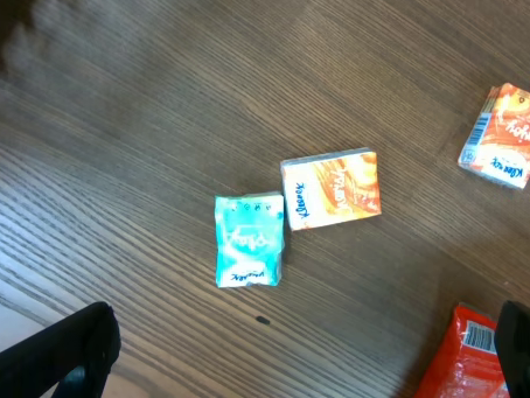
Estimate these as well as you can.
Question: How far does the packet at column 249, row 215 extend at its longest? Round it.
Answer: 0.07 m

Question: would the packet at column 249, row 215 be more than 0.02 m across
Answer: Yes

Question: Find the depth of the barcode at column 479, row 334. Round it.
Answer: 0.33 m

Question: How far back from the lens is the packet at column 249, row 215? Round it.
Answer: 0.27 m

Question: Say the depth of the small orange carton at column 518, row 117. Round it.
Answer: 0.30 m

